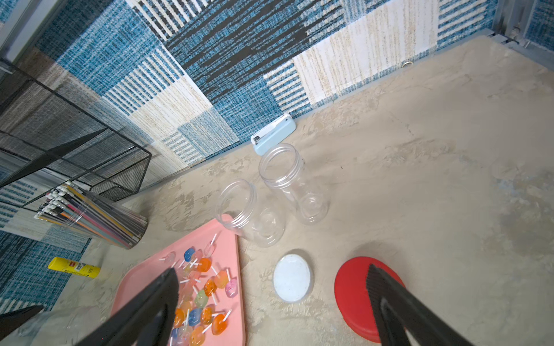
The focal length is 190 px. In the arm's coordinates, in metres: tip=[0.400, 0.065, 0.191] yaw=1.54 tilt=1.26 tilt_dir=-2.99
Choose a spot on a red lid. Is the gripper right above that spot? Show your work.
Red lid: pixel (356, 296)
Spot straight below the gripper: (347, 324)
Gap right in the picture ~ 0.015 m
Gap up in the picture ~ 0.020 m
Picture right, in the arm's axes = (cos(yaw), sin(yaw)) = (cos(1.54), sin(1.54)) = (0.031, 1.000)
Picture up, in the arm's axes = (-sin(yaw), cos(yaw)) = (-1.000, 0.031)
Move = gap right * picture right + gap up * picture up = 0.015 * (0.031, 1.000) + 0.020 * (-1.000, 0.031) = (-0.020, 0.016) m
Goal = tip + move = (0.400, 0.065) + (-0.020, 0.016) = (0.380, 0.081) m
Distance to move = sqrt((-0.020)**2 + 0.016**2) = 0.026 m
Lined up (within 0.02 m)? 0.026 >= 0.02, so no
